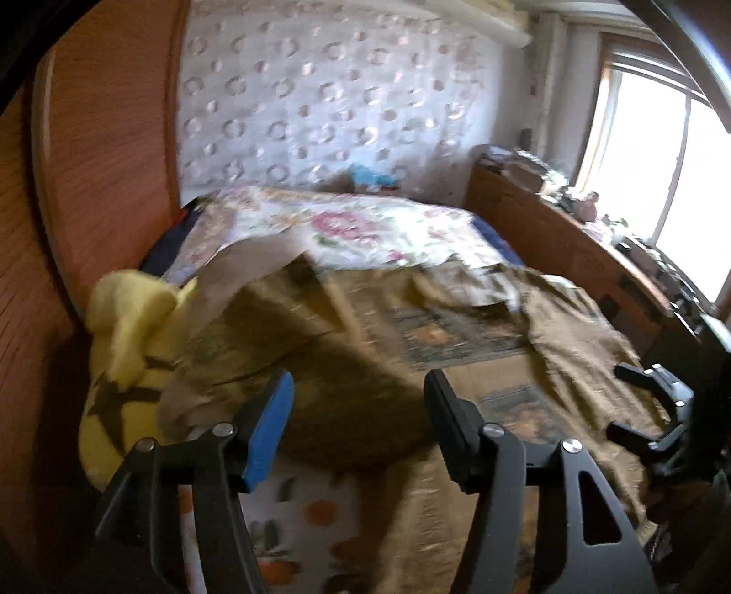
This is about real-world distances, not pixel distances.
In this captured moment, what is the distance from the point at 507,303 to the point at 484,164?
2048 millimetres

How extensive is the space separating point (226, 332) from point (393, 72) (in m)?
1.997

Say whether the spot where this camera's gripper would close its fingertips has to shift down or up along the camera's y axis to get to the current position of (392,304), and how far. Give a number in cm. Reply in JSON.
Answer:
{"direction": "up", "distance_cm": 3.8}

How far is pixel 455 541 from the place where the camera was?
5.62 inches

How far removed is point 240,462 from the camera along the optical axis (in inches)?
2.51

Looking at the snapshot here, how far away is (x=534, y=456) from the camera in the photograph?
2.48 inches

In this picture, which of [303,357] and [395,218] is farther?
[395,218]

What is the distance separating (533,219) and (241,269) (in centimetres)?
179.9

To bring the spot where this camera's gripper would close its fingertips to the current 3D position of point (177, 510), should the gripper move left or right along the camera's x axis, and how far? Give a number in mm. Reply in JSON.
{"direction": "left", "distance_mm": 50}

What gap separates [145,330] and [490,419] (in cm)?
43.5

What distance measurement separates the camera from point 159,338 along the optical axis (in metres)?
0.328

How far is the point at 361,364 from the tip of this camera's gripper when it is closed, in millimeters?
66

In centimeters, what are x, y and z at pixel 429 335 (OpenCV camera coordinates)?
(7.8, 3.0, 30.3)

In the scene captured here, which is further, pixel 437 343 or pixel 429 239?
pixel 429 239

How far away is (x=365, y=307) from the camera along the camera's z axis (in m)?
0.323

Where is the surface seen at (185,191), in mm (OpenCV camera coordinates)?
(-1228, -823, 1613)

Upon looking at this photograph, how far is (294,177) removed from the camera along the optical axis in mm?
1778

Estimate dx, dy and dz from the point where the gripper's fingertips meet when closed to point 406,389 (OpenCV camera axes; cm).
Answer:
(3.3, 2.0, 5.3)

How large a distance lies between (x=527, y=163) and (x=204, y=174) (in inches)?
85.47

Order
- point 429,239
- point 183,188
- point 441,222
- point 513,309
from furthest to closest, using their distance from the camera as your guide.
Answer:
point 183,188, point 441,222, point 429,239, point 513,309

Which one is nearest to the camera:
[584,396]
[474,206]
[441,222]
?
[584,396]

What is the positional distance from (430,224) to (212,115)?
154.0cm

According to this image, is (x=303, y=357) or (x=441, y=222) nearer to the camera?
(x=303, y=357)

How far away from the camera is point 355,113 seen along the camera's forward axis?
5.154ft

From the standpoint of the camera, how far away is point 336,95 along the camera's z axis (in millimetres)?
1458

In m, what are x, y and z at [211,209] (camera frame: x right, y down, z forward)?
(-0.584, -0.388, 0.970)

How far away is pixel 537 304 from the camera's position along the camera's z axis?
1.307 feet
